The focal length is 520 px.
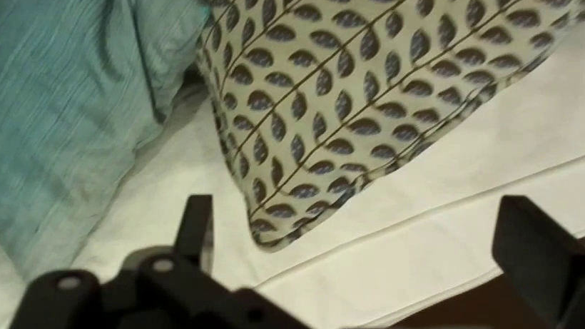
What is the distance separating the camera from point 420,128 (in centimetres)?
37.8

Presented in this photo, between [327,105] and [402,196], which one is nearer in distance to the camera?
[327,105]

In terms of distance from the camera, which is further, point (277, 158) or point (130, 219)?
point (130, 219)

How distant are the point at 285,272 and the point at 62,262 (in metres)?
0.239

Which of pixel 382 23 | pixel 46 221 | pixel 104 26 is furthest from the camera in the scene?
pixel 46 221

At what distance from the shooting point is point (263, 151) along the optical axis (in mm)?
385

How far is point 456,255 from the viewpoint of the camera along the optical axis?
529mm

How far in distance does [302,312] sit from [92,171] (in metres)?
0.256

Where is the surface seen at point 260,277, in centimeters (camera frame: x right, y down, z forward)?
(-3.3, 11.7, 53.9)

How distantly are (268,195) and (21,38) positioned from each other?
25.5 centimetres

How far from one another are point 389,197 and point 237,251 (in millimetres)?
164

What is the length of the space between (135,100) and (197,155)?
12.3 cm

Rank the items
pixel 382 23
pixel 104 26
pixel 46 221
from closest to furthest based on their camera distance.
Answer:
1. pixel 382 23
2. pixel 104 26
3. pixel 46 221

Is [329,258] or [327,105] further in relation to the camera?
[329,258]

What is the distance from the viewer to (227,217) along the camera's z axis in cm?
54.2

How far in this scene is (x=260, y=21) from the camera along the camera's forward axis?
37.2 cm

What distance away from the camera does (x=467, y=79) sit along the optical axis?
1.197 ft

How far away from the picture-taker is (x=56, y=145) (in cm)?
46.0

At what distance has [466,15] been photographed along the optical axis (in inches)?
13.79

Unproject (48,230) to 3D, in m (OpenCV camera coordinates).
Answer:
(-0.249, 0.068, 0.518)

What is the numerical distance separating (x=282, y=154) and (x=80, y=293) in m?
0.284

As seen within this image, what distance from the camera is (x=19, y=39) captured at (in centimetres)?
43.2

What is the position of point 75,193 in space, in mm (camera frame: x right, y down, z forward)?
(-214, 29, 501)
